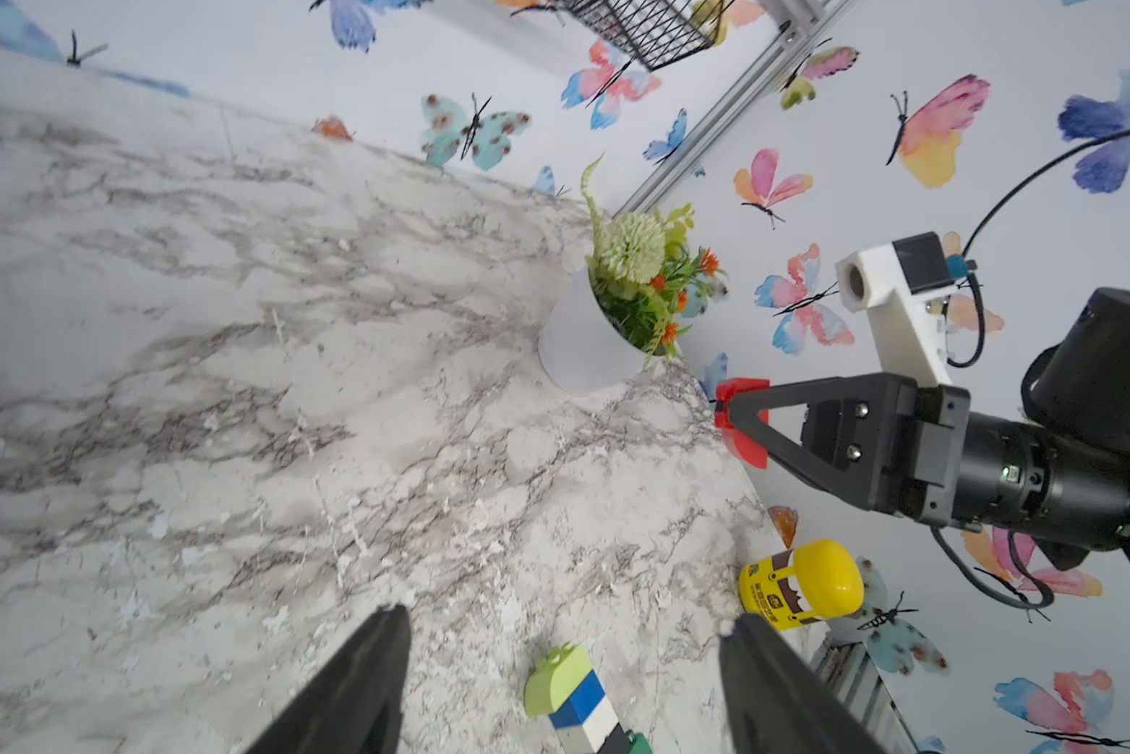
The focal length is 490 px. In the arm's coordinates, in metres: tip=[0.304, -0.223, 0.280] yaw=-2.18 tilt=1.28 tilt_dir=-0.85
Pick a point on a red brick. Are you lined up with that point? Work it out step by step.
Red brick: pixel (751, 453)
Where the gripper would land if lowered straight down: (238, 746)
Error right in the image ≈ 0.148 m
Error up in the image ≈ 0.106 m
Image right, in the arm's axes = (cos(yaw), sin(yaw)) = (cos(-2.18), sin(-2.18)) = (-0.572, -0.820)
Image up, in the arm's axes = (-sin(yaw), cos(yaw)) = (0.820, -0.572)
Move = error right * image right + error up * image up = 0.148 * (-0.572, -0.820) + 0.106 * (0.820, -0.572) = (0.002, -0.182) m
New position = tip + move = (0.304, -0.223) + (0.002, -0.182) = (0.306, -0.405) m
Distance to move = sqrt(0.002^2 + (-0.182)^2) = 0.182 m
Lined up (within 0.02 m)? 0.182 >= 0.02, so no
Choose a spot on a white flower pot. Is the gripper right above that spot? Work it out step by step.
White flower pot: pixel (582, 348)
Where the gripper would land if lowered straight down: (238, 746)
Error right in the image ≈ 0.185 m
Error up in the image ≈ 0.315 m
Image right, in the arm's axes = (cos(yaw), sin(yaw)) = (cos(-2.18), sin(-2.18)) = (-0.572, -0.820)
Image up, in the arm's axes = (-sin(yaw), cos(yaw)) = (0.820, -0.572)
Move = error right * image right + error up * image up = 0.185 * (-0.572, -0.820) + 0.315 * (0.820, -0.572) = (0.152, -0.332) m
New position = tip + move = (0.304, -0.223) + (0.152, -0.332) = (0.456, -0.555) m
Distance to move = sqrt(0.152^2 + (-0.332)^2) = 0.365 m
Lined up (within 0.02 m)? 0.365 >= 0.02, so no
